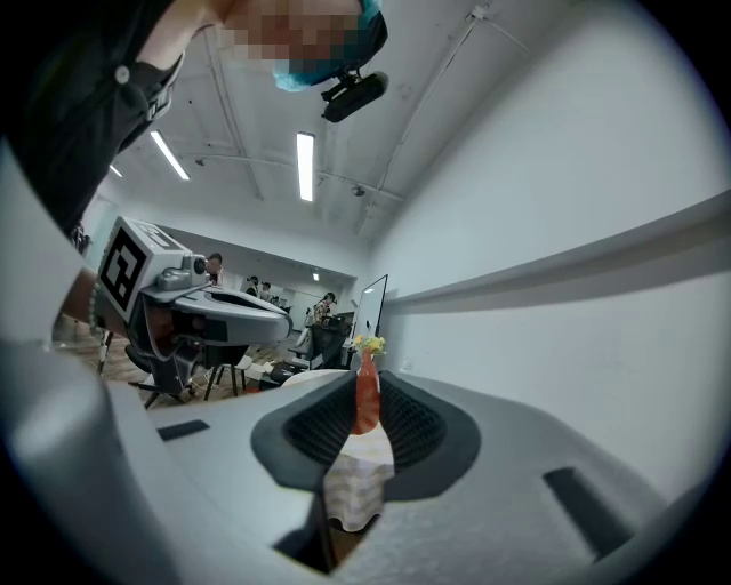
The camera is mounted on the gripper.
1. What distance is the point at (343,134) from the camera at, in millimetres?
1662 millimetres
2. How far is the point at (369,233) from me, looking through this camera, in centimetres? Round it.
363 centimetres
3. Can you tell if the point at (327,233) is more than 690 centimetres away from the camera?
no
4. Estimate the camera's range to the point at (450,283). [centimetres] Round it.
107 centimetres
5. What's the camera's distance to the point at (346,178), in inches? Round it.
86 inches
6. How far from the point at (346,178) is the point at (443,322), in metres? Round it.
2.23 metres
